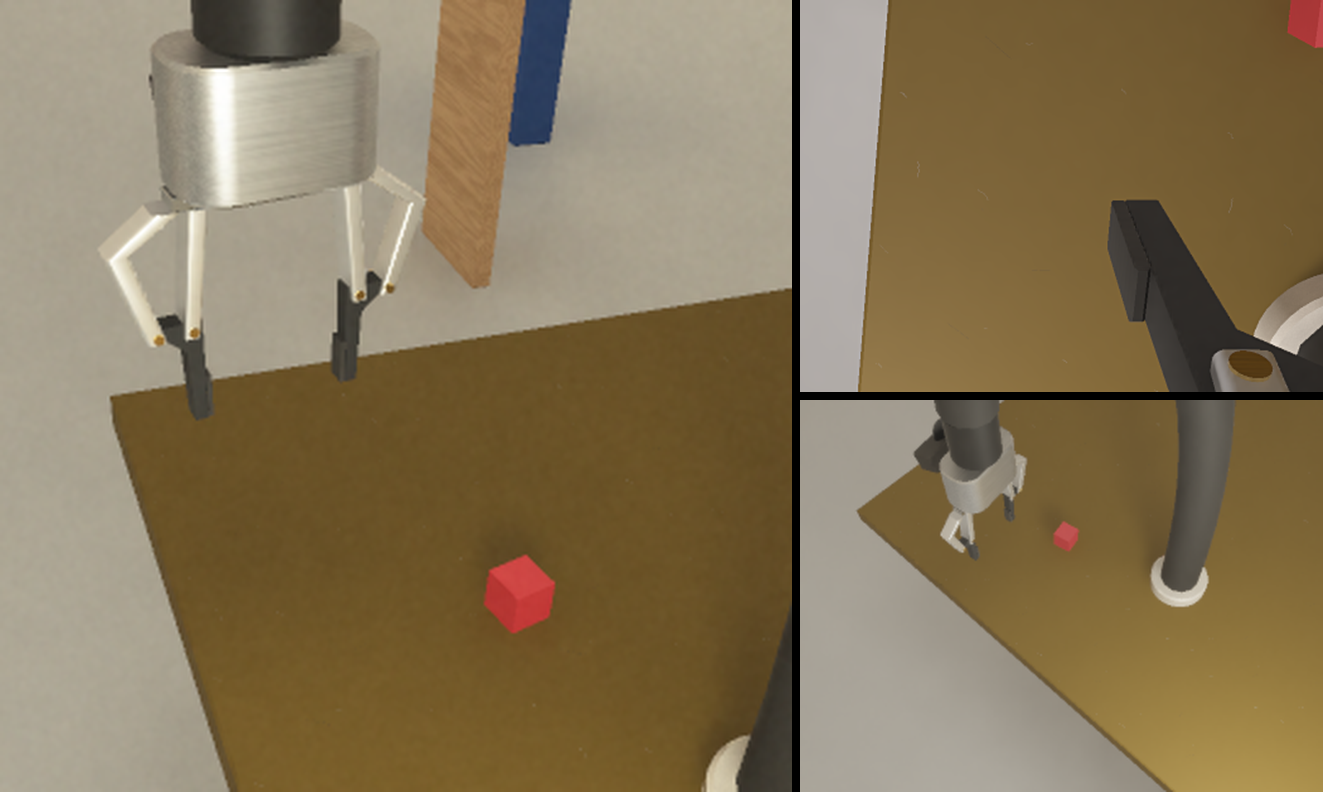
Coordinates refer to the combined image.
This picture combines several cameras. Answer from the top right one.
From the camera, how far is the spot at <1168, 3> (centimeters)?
31.9
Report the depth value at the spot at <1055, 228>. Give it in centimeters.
36.5
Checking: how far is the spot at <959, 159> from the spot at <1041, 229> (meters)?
0.058
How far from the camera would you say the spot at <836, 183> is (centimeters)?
121.4
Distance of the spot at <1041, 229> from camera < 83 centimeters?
Yes.
